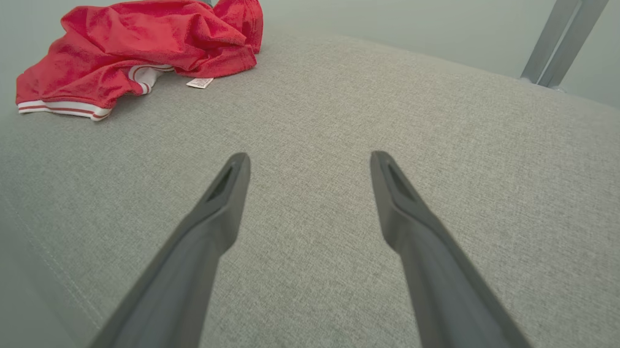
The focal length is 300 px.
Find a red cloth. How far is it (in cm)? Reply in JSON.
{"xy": [128, 41], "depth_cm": 35.8}
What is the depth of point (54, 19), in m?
0.668
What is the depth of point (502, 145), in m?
0.282
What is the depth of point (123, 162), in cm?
30.0
